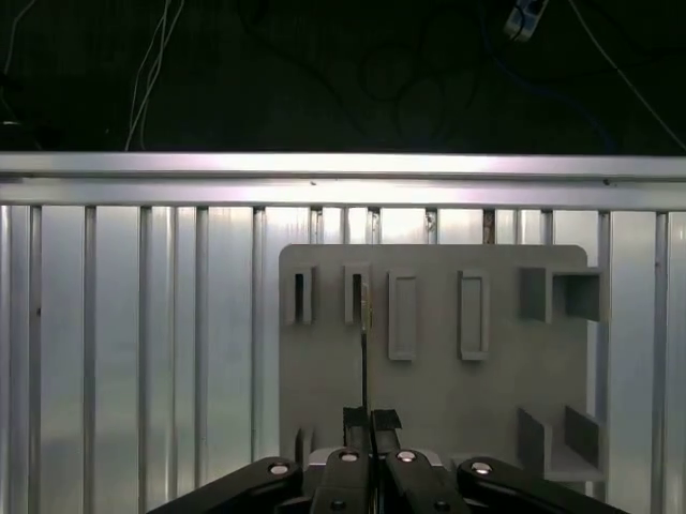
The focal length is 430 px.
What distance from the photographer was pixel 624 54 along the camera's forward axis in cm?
111.4

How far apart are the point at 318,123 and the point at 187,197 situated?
0.88m

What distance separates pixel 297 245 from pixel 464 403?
0.508ft

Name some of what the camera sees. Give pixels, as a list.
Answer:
- ram (364, 365)

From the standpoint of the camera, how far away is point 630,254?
0.29m

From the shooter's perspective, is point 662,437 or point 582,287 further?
point 662,437

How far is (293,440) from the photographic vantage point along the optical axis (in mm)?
280

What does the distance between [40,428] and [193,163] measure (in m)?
0.22

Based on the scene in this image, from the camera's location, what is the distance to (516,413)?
0.930 ft

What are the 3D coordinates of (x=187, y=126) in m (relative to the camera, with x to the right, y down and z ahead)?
(-0.411, -0.364, 1.127)

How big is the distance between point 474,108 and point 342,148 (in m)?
0.36

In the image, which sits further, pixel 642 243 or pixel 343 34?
pixel 343 34

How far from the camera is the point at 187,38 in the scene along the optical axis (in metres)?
1.13

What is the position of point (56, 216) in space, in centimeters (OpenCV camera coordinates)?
(-20.2, -3.3, 29.8)

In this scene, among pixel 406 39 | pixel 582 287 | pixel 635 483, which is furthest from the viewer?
pixel 406 39

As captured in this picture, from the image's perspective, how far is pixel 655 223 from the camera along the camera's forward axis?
29.1 centimetres

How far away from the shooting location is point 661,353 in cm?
29.1

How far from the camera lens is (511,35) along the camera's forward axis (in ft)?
3.63
